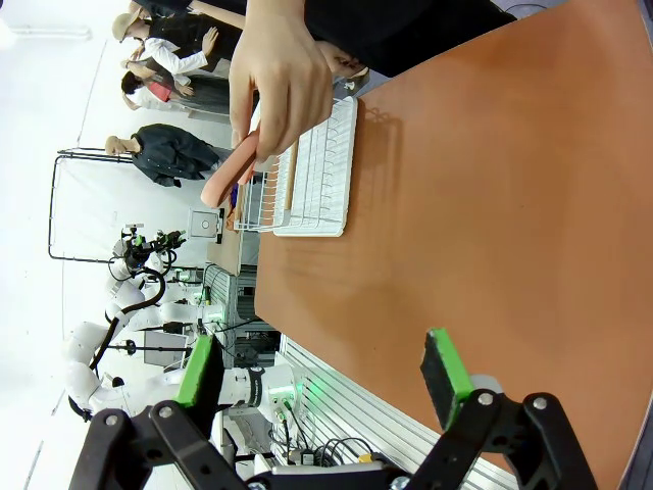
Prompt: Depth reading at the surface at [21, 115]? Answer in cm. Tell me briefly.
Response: Somewhere near 284 cm.

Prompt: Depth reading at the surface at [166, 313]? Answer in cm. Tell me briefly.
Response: Somewhere near 205 cm.

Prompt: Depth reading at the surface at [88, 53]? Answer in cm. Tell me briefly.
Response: Somewhere near 315 cm.

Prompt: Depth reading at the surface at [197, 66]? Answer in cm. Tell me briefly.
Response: Somewhere near 191 cm.

